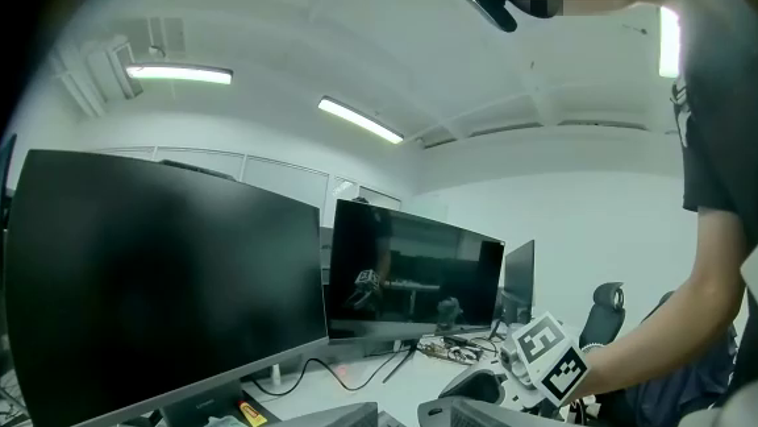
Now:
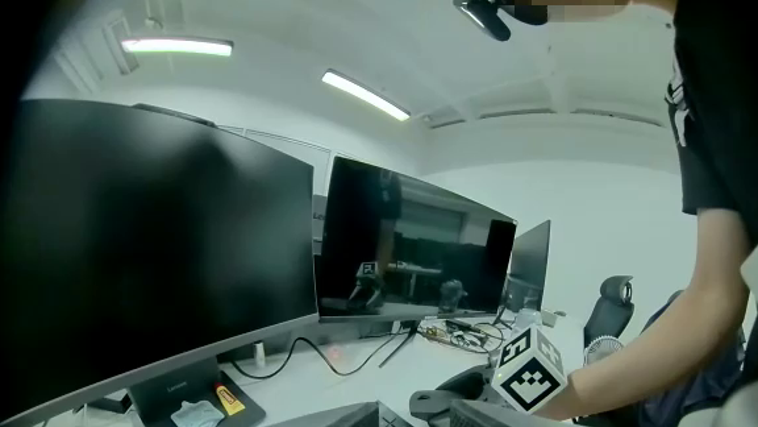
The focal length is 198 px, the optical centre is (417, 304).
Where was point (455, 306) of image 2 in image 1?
[453, 322]
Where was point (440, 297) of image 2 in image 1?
[437, 315]
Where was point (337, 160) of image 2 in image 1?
[340, 201]
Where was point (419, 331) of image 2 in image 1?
[418, 348]
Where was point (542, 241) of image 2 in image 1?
[528, 260]
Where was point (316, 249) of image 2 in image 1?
[325, 278]
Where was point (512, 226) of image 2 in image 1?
[500, 246]
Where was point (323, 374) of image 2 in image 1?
[333, 390]
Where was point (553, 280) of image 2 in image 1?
[549, 289]
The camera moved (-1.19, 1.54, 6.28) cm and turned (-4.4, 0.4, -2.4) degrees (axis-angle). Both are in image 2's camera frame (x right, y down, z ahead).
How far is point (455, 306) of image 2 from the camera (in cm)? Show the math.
Match in image 1: (453, 322)
Lens distortion: small
With the camera's turn undone = (453, 322) rotated by (4.4, -0.4, 2.4) degrees = (451, 308)
Parallax in x = 451 − 455 = -4 px, too small to triangulate
Depth by eye ≈ 62.8 cm
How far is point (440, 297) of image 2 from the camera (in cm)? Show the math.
Match in image 1: (437, 315)
Lens distortion: small
With the camera's turn undone = (437, 315) rotated by (4.4, -0.4, 2.4) degrees = (435, 301)
Parallax in x = 435 − 440 = -5 px, too small to triangulate
Depth by eye ≈ 58.4 cm
